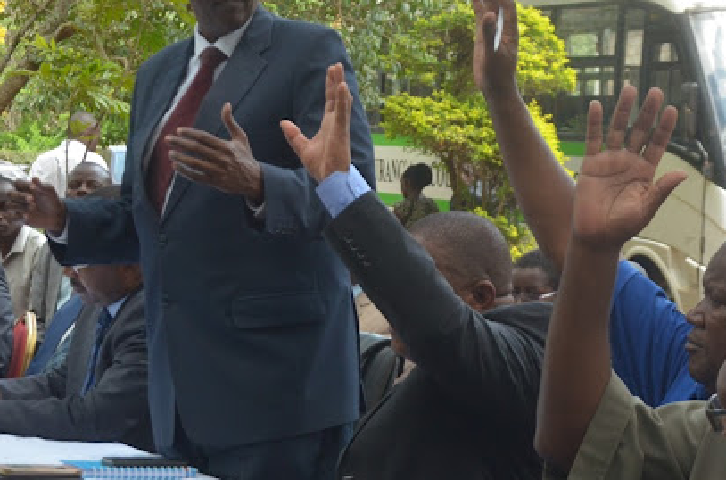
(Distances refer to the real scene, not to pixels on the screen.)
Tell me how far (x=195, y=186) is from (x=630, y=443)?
1.52m

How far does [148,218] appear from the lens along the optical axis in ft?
13.3

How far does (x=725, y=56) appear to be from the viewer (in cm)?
1261

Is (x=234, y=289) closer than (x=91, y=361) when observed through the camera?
Yes

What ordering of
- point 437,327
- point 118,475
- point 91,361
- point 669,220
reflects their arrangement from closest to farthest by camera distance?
point 437,327 < point 118,475 < point 91,361 < point 669,220

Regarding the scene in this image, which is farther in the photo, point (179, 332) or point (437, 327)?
point (179, 332)

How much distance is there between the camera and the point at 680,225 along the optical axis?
12.6 m

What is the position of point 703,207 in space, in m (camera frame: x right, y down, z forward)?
(2.64, -0.25, 12.22)

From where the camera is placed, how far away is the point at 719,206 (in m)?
12.0

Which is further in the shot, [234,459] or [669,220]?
[669,220]

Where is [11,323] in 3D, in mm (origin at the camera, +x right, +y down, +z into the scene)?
(-1396, 333, 6233)

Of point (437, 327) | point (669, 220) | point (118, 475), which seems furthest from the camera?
point (669, 220)

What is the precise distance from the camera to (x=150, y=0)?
29.2 ft

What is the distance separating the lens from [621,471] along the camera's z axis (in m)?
2.76

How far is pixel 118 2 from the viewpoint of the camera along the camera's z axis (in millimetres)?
8701

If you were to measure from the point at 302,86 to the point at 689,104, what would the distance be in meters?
8.99

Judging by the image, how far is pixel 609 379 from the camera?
2739 millimetres

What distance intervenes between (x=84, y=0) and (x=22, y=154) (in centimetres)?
2637

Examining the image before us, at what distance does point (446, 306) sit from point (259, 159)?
104cm

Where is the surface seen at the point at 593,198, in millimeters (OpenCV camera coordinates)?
(378, -67, 2584)

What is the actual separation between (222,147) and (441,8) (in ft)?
37.4

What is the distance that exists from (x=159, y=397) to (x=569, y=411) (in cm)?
160

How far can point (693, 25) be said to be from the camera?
41.8ft
